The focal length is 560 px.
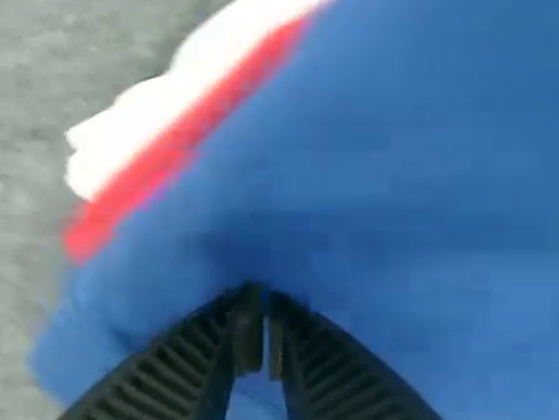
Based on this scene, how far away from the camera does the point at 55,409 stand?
213 millimetres

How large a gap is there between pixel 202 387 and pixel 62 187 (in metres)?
0.12

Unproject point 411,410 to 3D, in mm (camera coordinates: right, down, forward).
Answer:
(22, 33, 92)

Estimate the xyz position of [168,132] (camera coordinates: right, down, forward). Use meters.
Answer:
(-0.029, -0.020, 0.151)

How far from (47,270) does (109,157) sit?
6.7 cm

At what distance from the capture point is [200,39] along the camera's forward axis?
14.8 centimetres

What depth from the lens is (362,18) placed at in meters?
0.14

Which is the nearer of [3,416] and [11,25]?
[11,25]

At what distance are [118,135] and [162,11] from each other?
0.151 feet

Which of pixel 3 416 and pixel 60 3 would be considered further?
pixel 3 416

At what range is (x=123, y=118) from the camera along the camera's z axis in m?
0.15

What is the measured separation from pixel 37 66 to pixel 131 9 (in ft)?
0.11

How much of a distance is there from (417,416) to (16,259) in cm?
15.7

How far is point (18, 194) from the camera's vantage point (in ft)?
0.63

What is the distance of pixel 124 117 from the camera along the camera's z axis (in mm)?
154

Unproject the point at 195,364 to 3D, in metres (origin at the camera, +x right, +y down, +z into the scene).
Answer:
(-0.016, 0.029, 0.107)

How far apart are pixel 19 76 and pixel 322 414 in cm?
14.5

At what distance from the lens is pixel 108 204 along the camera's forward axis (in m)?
0.16

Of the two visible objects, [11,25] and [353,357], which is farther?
[11,25]

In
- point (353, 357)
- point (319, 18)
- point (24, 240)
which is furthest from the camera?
point (24, 240)

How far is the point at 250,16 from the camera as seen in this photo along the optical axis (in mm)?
142

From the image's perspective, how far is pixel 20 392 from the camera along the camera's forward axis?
21.1cm

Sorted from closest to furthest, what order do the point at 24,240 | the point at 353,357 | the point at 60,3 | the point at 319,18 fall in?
the point at 353,357 < the point at 319,18 < the point at 60,3 < the point at 24,240
